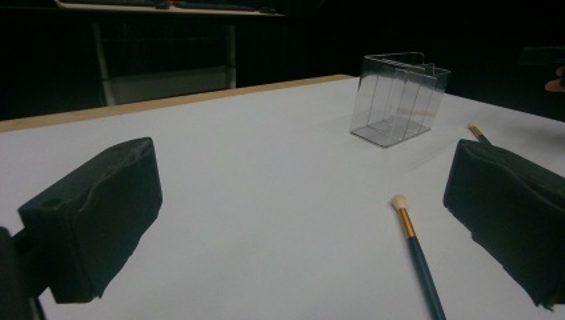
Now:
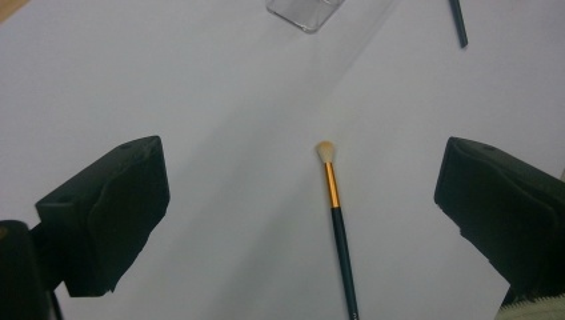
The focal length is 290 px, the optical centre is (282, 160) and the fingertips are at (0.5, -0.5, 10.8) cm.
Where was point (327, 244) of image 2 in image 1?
[404, 267]
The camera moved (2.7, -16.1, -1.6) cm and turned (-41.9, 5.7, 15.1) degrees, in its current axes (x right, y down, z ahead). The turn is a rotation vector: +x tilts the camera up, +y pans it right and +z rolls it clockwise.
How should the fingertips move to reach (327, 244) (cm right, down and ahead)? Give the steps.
Same point in image 1: (404, 267)
Lens distortion: small
Without the rotation = (404, 267) rotated by (41.9, -5.7, -15.1) degrees = (370, 14)
Disparity in y = 14 - 244 = -230 px
Pixels from centre = 14 - 160 = -146 px
Depth = (focal length · move down - pixels from centre · move ahead) / disparity = (290 · (-16.1) - (-146) · (-1.6)) / (-230) = (-4669 - 233.6) / (-230) = -4902.6 / (-230) = 21.3 cm
Right of the camera = (x - centre x) · depth / focal length = (327 - 282) · 21.3 / 290 = 3.3 cm
Down from the camera = (y - centre y) · depth / focal length = (244 - 160) · 21.3 / 290 = 6.2 cm
From the fingertips = (right, down, depth) - fingertips = (3.3, 6.2, 21.3) - (0.5, -0.5, 10.8) = (2.8, 6.7, 10.5) cm
Between the fingers? no
